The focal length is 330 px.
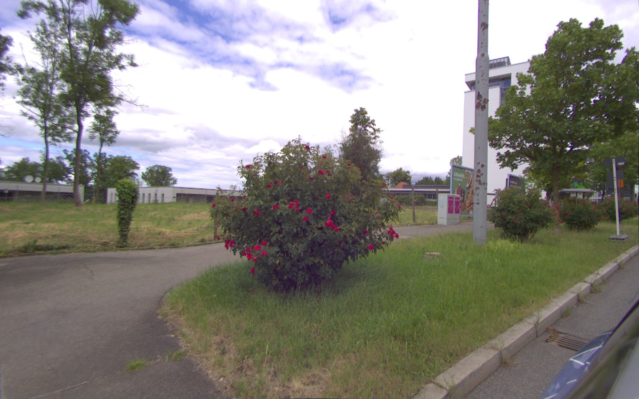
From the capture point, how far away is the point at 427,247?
699 centimetres

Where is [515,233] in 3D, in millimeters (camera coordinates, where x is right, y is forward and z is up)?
(6194, 10217, -1134)

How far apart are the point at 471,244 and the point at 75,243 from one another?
9.15 m

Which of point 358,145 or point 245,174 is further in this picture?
point 358,145

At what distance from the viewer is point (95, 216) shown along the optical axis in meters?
12.9

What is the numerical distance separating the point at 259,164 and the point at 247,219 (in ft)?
2.42

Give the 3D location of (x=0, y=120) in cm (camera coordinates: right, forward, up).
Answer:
(-2516, 2641, 577)

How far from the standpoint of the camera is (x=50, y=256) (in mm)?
6602

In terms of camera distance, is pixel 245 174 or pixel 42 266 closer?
pixel 245 174

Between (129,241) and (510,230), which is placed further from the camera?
(510,230)

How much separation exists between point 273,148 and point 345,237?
6.40 metres

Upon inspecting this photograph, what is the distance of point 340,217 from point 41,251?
643 centimetres

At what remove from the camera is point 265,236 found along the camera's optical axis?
14.6ft

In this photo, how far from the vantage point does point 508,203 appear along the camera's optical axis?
1026cm

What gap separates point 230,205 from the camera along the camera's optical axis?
4.51 m

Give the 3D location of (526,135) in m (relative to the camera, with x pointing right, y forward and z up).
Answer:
(8.09, 12.66, 2.21)

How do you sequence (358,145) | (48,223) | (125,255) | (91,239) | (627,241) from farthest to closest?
(358,145), (627,241), (48,223), (91,239), (125,255)

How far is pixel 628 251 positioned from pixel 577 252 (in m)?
2.82

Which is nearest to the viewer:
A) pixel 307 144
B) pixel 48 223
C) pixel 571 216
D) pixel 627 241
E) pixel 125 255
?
pixel 307 144

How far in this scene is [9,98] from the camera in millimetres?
25718

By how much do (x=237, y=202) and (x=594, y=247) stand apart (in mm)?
10069

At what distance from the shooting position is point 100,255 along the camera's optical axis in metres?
6.78

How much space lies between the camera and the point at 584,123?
1171cm
